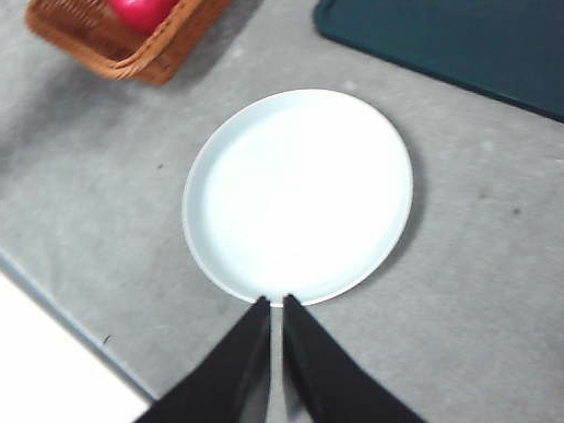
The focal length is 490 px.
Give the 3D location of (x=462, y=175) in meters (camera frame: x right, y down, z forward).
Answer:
(0.135, -0.027, 0.369)

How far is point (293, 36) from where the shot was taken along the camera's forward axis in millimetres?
466

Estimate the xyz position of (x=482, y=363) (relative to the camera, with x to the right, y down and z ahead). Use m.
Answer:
(0.128, 0.097, 0.322)

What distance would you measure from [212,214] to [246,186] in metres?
0.037

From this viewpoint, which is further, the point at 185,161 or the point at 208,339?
the point at 185,161

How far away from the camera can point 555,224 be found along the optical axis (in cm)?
33.8

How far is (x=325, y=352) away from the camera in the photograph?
0.092 metres

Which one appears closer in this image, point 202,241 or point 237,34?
point 202,241

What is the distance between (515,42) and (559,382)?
0.253m

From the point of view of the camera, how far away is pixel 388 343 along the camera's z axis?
34.2 cm

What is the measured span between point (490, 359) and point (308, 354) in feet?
0.890

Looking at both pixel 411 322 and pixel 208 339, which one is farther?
pixel 208 339

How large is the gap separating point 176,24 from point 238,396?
1.363 ft

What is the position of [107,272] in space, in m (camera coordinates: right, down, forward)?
(-0.152, 0.053, 0.432)

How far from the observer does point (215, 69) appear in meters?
0.481

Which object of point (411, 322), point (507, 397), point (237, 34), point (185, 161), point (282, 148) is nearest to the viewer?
point (507, 397)

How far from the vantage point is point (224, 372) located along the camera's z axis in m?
0.086

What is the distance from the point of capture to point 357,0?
0.454 m

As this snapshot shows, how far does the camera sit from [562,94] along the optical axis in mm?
364

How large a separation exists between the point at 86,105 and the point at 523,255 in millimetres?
434

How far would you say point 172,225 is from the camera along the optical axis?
430mm

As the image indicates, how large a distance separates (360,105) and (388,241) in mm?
115

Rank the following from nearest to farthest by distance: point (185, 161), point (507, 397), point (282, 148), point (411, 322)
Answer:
point (507, 397), point (411, 322), point (282, 148), point (185, 161)
